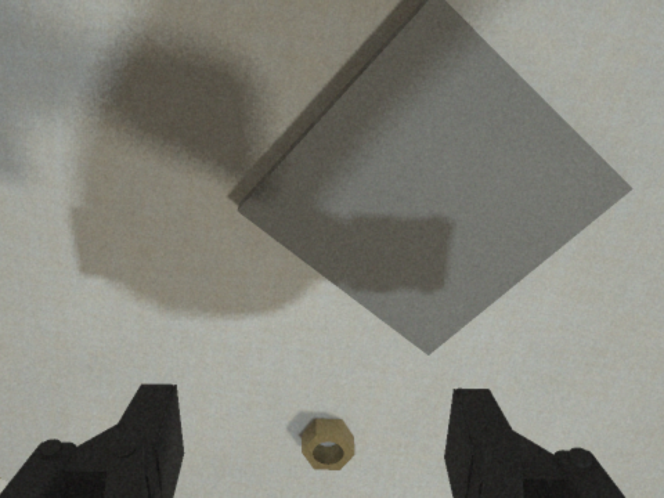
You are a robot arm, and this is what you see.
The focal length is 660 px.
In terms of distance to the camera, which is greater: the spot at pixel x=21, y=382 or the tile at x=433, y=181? The spot at pixel x=21, y=382
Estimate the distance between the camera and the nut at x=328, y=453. 281 mm
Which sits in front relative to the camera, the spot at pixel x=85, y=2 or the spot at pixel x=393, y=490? The spot at pixel x=85, y=2
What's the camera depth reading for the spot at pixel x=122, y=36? 199 mm
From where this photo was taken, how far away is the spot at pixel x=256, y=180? 223 mm
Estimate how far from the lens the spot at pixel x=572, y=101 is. 212 mm
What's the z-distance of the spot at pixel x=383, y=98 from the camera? 204 mm
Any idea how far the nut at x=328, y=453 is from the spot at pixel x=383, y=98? 155 mm
